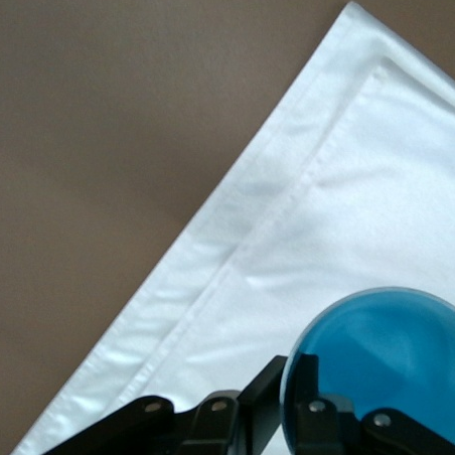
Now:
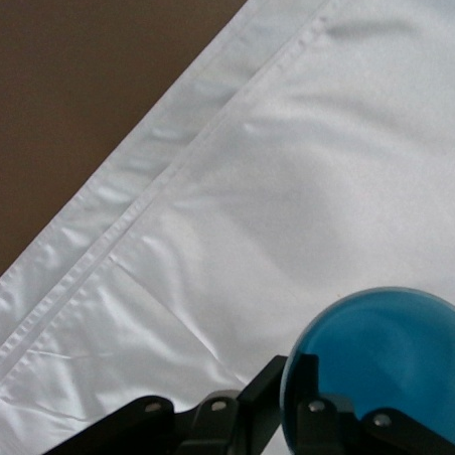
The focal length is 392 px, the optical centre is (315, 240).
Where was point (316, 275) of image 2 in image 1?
hidden
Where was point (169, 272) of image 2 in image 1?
hidden
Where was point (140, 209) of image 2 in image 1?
[153, 369]
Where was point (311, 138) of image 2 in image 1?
[315, 281]
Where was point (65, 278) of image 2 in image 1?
hidden
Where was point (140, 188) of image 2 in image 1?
[150, 348]
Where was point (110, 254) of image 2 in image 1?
hidden
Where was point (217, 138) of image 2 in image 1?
[222, 293]
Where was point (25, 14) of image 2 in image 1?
[14, 200]
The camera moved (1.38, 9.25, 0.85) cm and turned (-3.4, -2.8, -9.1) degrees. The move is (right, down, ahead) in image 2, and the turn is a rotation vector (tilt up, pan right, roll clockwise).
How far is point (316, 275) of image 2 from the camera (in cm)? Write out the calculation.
Match in image 1: hidden, so can't triangulate
Estimated depth ≈ 31.8 cm
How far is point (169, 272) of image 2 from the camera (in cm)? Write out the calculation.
Match in image 1: hidden, so can't triangulate
Estimated depth ≈ 33.6 cm
